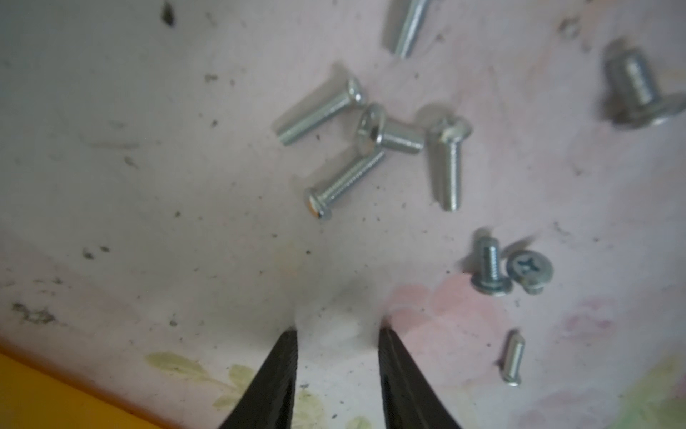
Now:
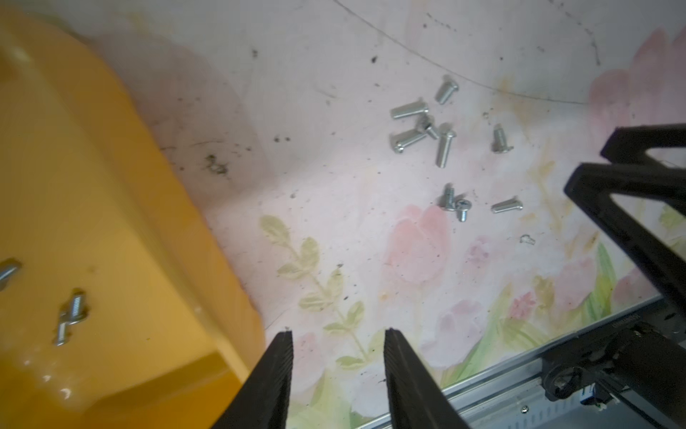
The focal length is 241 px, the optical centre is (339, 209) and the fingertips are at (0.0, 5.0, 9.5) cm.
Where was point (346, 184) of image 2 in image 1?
[254, 286]
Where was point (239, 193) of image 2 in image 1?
[93, 337]
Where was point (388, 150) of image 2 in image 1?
[306, 211]
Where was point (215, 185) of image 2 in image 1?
[53, 336]
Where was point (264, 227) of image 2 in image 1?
[160, 366]
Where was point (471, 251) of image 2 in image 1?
[567, 326]
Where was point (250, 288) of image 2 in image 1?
[191, 425]
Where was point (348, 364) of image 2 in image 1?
out of view
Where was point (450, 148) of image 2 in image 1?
[464, 160]
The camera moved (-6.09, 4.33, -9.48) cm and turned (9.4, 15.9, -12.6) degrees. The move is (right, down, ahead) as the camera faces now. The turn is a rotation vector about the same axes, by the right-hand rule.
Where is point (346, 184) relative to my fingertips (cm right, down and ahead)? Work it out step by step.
Same point in image 1: (254, 286)
Lens distortion: small
With the camera's turn undone = (254, 286) rotated by (-9.4, -15.9, 12.6) degrees = (134, 316)
Disparity in x = 134 − 346 = -212 px
Pixels from centre = 134 − 339 = -205 px
Depth = (focal length × move right − pixels from centre × move ahead) ÷ disparity = (241 × (-6.09) − (-205) × (-9.48)) ÷ (-212) = (-1467.69 − 1943.4) ÷ (-212) = -3411.09 ÷ (-212) = 16.1 cm
Right of the camera = (x − centre x) × depth ÷ focal length = (346 − 339) × 16.1 ÷ 241 = 0.5 cm
Down from the camera = (y − centre y) × depth ÷ focal length = (184 − 209) × 16.1 ÷ 241 = -1.7 cm
From the fingertips = (right, down, depth) − fingertips = (0.5, -1.7, 16.1) − (0.0, 5.0, 9.5) = (0.5, -6.7, 6.6) cm
Between the fingers? no
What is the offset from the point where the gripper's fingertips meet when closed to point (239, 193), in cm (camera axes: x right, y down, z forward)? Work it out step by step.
Same point in image 1: (93, 337)
Lens distortion: small
With the camera's turn undone = (93, 337) rotated by (-9.4, -15.9, 12.6) degrees = (-212, 372)
Disparity in x = -212 − 239 = -451 px
Pixels from centre = -212 − 339 = -551 px
Depth = (focal length × move right − pixels from centre × move ahead) ÷ disparity = (241 × (-6.09) − (-551) × (-9.48)) ÷ (-451) = (-1467.69 − 5223.48) ÷ (-451) = -6691.17 ÷ (-451) = 14.8 cm
Right of the camera = (x − centre x) × depth ÷ focal length = (239 − 339) × 14.8 ÷ 241 = -6.1 cm
Down from the camera = (y − centre y) × depth ÷ focal length = (193 − 209) × 14.8 ÷ 241 = -1.0 cm
From the fingertips = (right, down, depth) − fingertips = (-6.1, -1.0, 14.8) − (0.0, 5.0, 9.5) = (-6.1, -6.0, 5.3) cm
Between the fingers? no
